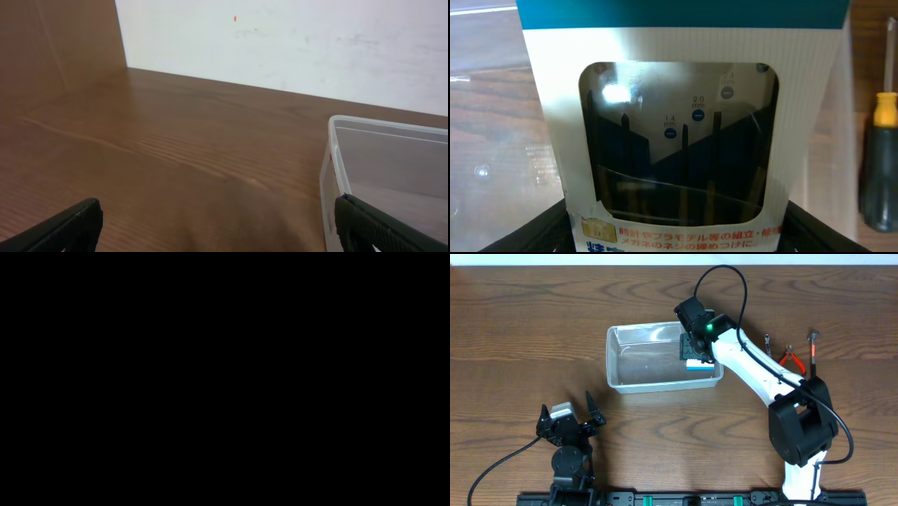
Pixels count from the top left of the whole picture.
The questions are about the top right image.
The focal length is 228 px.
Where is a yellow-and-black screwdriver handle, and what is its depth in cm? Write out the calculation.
Position in the image: (877, 168)
Edges: (878, 93), (878, 231)
Span in the image = 231 - 93 = 138 px
Physical span ≈ 9.8 cm
Depth = focal length · physical span / span in the image = 228 · 9.8 / 138 = 16.2 cm
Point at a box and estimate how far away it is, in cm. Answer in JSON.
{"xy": [681, 83], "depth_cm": 6.5}
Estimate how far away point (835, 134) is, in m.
0.17
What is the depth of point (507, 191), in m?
0.19
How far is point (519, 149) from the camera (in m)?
0.18
